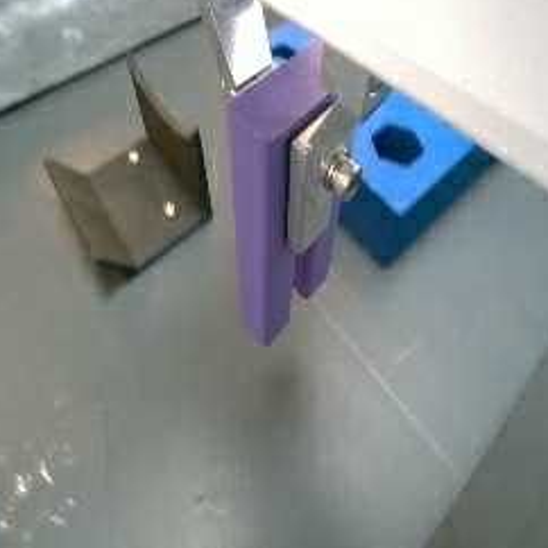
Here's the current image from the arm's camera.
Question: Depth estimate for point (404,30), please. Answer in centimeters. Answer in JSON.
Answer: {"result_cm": 6.4}

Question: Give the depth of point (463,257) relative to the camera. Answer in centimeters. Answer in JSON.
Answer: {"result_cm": 30.6}

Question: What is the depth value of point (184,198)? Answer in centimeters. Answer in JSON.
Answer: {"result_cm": 33.4}

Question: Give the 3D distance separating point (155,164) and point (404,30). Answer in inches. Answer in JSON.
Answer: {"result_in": 13.0}

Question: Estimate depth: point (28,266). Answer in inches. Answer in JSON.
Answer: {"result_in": 12.2}

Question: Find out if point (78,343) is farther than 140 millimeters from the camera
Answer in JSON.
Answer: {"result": true}

